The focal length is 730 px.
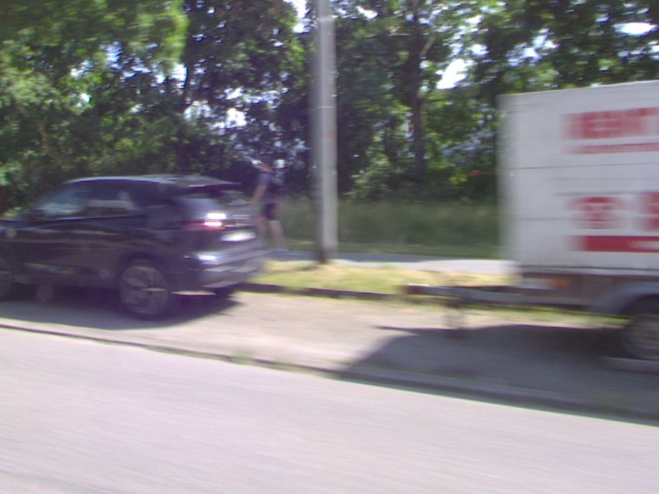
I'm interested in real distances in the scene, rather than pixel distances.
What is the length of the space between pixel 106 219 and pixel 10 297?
2047 mm

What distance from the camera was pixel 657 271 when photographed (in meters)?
6.48

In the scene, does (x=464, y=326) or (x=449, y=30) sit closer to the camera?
(x=464, y=326)

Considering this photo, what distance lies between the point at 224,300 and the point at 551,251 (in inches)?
176

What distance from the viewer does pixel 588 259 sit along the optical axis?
6.66m

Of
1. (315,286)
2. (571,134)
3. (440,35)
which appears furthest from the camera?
(440,35)

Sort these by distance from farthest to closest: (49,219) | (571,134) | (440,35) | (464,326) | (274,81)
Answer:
(274,81) → (440,35) → (49,219) → (464,326) → (571,134)

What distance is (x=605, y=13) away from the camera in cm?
1570

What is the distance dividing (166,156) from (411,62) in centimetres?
1465

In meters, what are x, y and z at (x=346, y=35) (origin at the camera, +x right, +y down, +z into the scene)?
(0.60, -7.90, 28.11)

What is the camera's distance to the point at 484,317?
8736mm

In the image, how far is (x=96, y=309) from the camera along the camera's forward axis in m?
9.17

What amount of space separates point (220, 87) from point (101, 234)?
85.3 feet

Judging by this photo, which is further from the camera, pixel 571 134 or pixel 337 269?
pixel 337 269

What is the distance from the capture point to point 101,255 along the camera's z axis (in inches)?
338

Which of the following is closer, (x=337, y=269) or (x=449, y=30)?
(x=337, y=269)

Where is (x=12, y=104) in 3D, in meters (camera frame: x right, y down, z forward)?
(-10.57, -4.51, 22.90)

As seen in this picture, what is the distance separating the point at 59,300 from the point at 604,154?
6923mm

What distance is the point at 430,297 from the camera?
800cm

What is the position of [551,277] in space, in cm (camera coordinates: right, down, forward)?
(194, 25, 682)

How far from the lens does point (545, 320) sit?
8.39 meters

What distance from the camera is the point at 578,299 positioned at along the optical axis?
6.72 meters

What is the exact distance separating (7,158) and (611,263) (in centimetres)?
2076
